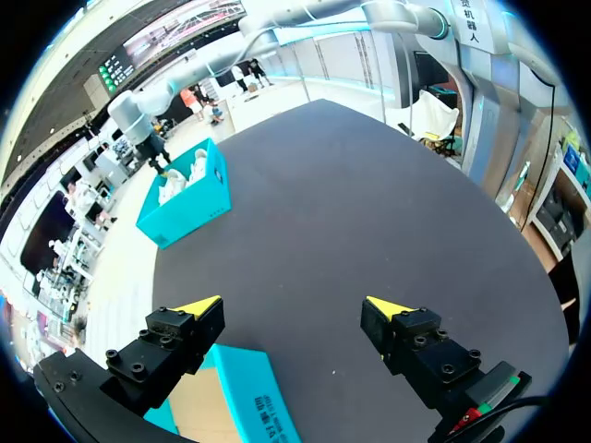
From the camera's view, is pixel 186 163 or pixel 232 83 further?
pixel 232 83

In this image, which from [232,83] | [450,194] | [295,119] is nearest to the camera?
[450,194]

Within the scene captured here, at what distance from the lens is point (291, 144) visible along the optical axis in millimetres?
704

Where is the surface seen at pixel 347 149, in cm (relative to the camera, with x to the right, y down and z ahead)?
(17.4, -24.6, 58.0)

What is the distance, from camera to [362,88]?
3215 millimetres

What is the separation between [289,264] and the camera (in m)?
0.396

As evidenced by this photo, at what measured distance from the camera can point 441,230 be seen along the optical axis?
0.327 m

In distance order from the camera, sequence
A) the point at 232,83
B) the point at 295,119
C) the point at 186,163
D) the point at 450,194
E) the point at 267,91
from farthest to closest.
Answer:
the point at 232,83
the point at 267,91
the point at 295,119
the point at 186,163
the point at 450,194

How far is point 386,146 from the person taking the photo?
0.540 metres

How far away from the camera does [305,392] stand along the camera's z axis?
0.232 meters

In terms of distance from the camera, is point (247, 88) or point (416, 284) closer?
point (416, 284)

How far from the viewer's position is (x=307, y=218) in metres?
0.456

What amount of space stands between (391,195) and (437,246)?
0.551ft

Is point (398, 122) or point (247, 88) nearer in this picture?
point (398, 122)

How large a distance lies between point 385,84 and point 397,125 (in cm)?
223.4

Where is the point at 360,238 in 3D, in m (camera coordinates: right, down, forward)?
(0.136, 0.025, 0.382)

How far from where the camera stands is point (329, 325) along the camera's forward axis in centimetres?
29.8

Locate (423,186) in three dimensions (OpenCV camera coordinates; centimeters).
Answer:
(32.6, -9.9, 40.7)

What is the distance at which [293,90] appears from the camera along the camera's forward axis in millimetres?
4354

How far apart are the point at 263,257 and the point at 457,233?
1.430 ft

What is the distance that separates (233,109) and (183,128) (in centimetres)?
250.0

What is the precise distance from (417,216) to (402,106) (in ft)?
6.200

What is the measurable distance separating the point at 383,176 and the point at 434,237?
0.703ft
